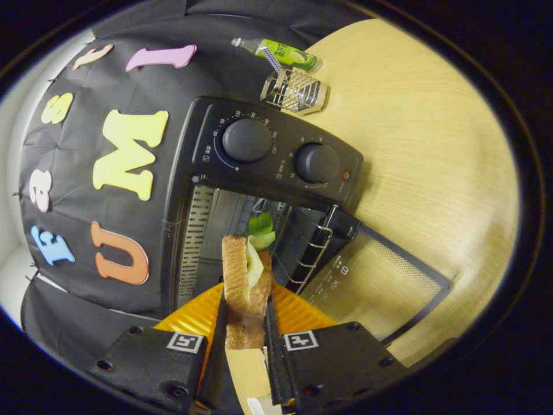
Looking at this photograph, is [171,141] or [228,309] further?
[171,141]

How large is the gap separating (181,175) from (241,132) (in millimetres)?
53

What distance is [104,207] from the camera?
50.3 cm

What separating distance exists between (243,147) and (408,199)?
0.510ft

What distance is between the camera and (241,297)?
4.01 inches

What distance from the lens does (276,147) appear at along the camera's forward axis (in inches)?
5.15

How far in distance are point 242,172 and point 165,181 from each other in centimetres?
54.3

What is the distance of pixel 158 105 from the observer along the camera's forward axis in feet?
1.508

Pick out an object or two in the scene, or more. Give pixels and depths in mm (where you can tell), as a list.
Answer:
- light wooden table [425,150]
- wire holder [295,90]
- green tube [284,53]
- toaster oven [275,155]: 132 mm
- sandwich [245,282]: 106 mm

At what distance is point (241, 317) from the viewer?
0.097 m

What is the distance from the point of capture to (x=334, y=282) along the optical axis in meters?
0.210

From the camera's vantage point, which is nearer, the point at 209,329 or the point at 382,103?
the point at 209,329

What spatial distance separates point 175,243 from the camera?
0.133 metres

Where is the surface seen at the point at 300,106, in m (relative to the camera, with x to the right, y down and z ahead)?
(0.055, -0.223, 0.318)

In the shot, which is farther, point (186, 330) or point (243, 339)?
point (243, 339)

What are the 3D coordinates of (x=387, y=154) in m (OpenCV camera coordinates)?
(0.125, -0.067, 0.174)

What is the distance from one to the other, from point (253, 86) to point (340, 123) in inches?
18.06

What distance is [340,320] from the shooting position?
0.177 m
